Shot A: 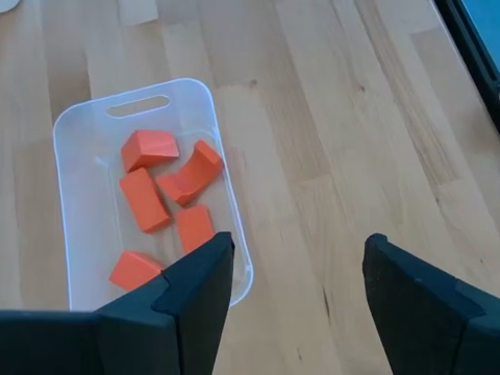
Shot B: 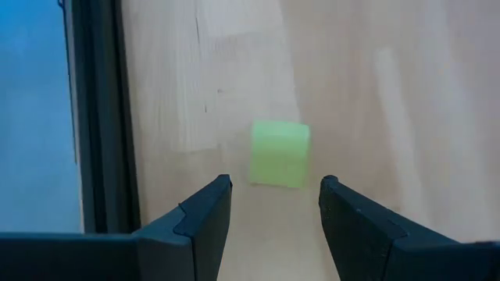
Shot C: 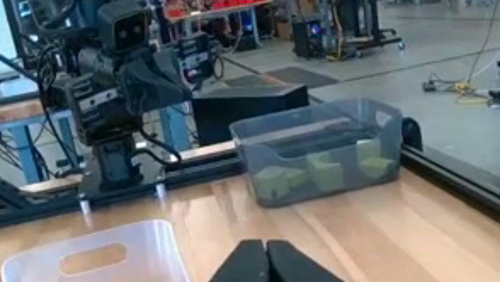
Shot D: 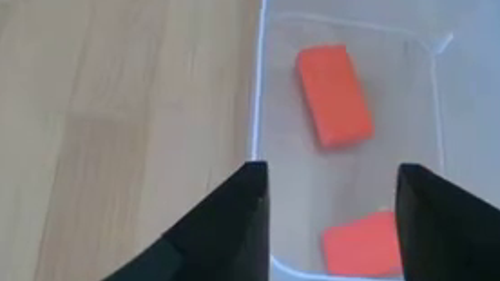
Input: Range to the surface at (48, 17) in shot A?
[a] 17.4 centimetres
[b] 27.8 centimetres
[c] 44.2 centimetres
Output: [c] 44.2 centimetres
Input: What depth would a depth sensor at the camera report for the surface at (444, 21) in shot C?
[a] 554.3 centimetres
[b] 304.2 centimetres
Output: [a] 554.3 centimetres
